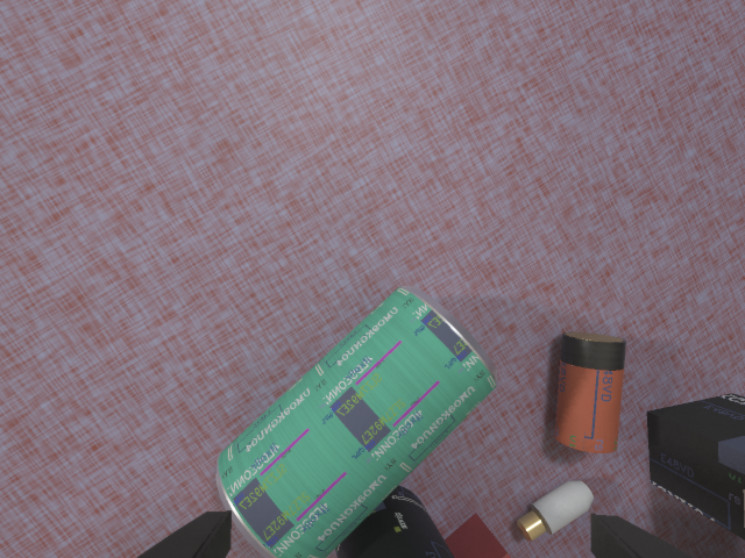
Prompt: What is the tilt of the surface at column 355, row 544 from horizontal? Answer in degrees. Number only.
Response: 90

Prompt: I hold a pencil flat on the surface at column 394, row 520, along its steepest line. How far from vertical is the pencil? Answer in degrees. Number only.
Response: 0

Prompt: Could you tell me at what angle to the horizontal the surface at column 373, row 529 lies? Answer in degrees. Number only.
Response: 90

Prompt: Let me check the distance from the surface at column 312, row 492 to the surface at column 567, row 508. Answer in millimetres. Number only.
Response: 166

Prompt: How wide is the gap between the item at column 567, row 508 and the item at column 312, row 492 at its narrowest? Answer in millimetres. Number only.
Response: 94

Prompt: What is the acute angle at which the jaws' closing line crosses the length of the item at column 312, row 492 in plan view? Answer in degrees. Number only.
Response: 42

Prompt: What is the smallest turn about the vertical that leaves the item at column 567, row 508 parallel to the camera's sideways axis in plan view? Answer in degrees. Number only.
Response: 26

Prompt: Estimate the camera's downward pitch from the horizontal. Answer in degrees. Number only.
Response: 77

